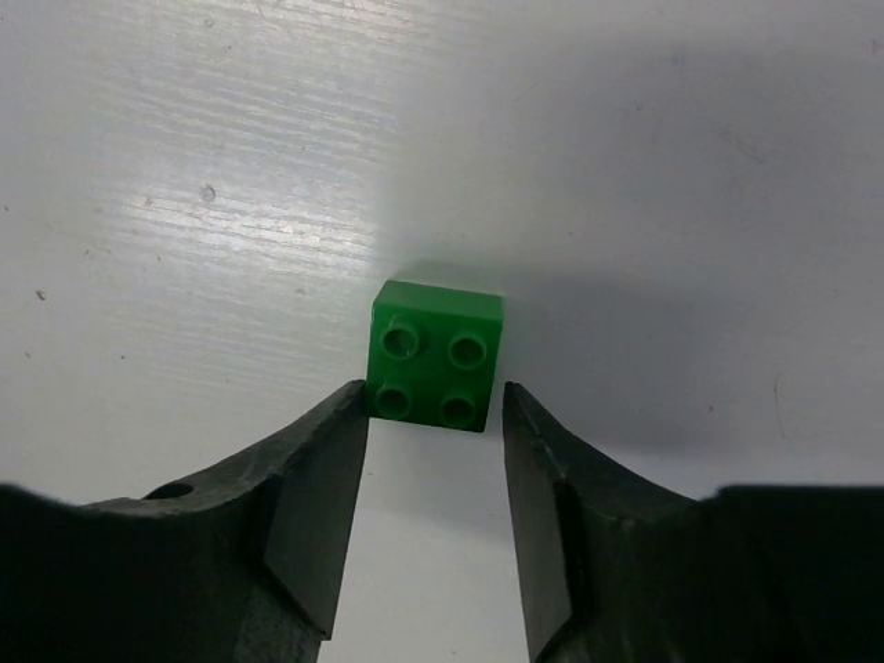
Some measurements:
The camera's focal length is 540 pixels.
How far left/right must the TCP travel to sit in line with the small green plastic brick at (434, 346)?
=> It's 0.1 centimetres right.
